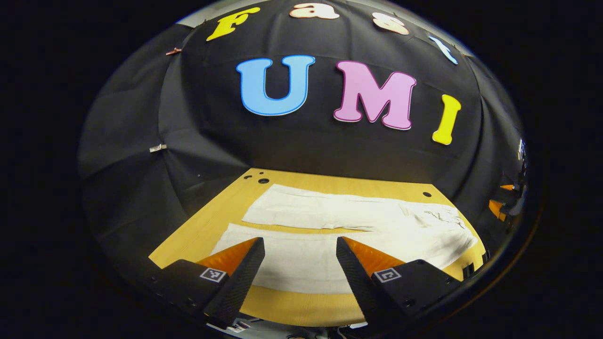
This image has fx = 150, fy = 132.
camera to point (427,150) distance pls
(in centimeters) approximately 54.6cm
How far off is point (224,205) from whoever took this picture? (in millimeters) approximately 524mm
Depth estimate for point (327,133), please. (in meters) approximately 0.614m
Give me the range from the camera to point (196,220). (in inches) approximately 16.3in
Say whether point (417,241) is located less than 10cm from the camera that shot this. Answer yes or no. no
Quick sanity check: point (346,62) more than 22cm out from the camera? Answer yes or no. yes
